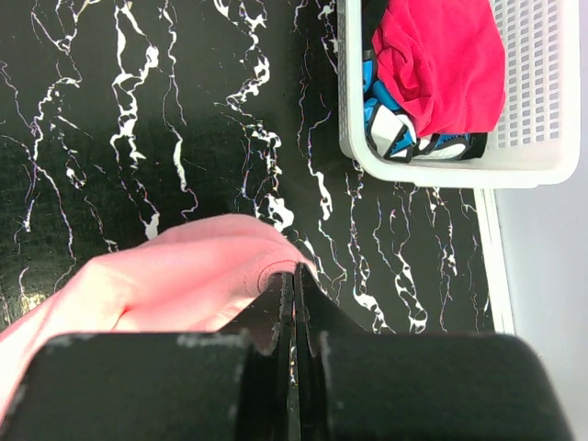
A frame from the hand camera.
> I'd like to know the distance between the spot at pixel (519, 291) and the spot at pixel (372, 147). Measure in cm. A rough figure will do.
roughly 34 centimeters
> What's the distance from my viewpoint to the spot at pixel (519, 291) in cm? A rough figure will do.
roughly 51 centimeters
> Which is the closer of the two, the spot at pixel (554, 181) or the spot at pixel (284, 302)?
the spot at pixel (284, 302)
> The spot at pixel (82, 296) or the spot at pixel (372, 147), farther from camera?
the spot at pixel (372, 147)
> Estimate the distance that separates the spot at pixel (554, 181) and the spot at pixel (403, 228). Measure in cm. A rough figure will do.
roughly 16 centimeters
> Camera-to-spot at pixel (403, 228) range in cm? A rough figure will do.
roughly 42 centimeters
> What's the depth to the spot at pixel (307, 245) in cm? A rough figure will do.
roughly 39 centimeters
